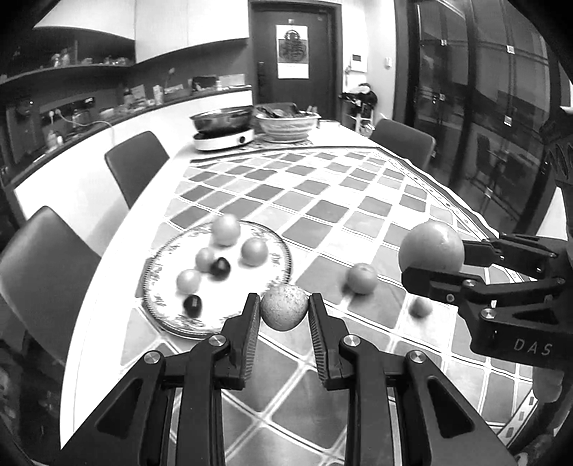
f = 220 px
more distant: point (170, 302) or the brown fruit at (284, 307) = point (170, 302)
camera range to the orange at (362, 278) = 249 mm
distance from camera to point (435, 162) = 1411 mm
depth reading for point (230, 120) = 684 mm
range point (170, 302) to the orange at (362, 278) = 243 mm
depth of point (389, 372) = 63 mm
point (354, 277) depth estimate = 253 mm
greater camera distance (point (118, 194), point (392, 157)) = point (118, 194)
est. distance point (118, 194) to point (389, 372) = 1380 mm
